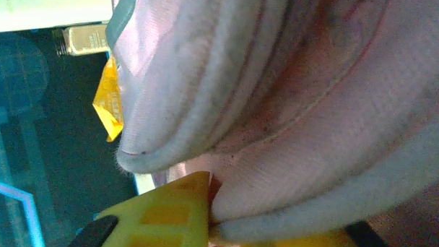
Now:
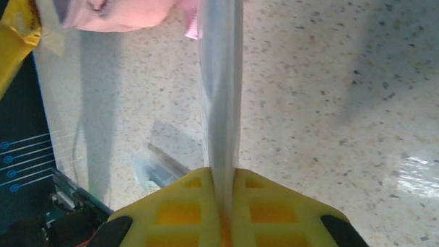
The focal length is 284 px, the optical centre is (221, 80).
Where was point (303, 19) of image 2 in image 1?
out of view
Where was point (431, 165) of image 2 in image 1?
out of view
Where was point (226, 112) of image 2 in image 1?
moved
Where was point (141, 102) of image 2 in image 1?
out of view
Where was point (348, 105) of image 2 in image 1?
out of view
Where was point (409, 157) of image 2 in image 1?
out of view
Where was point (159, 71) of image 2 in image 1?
out of view
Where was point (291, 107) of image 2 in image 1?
out of view
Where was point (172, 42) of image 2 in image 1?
out of view
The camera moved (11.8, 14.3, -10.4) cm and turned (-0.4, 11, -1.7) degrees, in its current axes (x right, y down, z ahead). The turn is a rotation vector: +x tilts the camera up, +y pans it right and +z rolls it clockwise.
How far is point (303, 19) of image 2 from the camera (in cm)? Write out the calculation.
Match in image 1: out of view, so can't triangulate
Estimated depth ~ 15.4 cm
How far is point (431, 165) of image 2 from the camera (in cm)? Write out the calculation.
Match in image 1: out of view, so can't triangulate
Estimated depth ~ 12.1 cm
